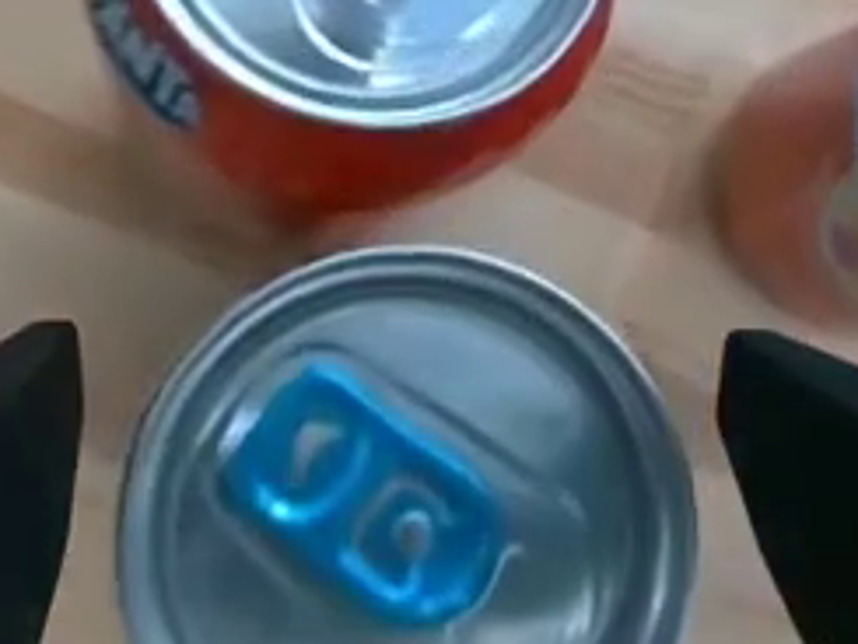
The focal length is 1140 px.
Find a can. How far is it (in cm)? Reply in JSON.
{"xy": [407, 537], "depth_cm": 9.8}
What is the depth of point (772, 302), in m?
0.245
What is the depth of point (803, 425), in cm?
9.1
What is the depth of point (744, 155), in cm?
23.6
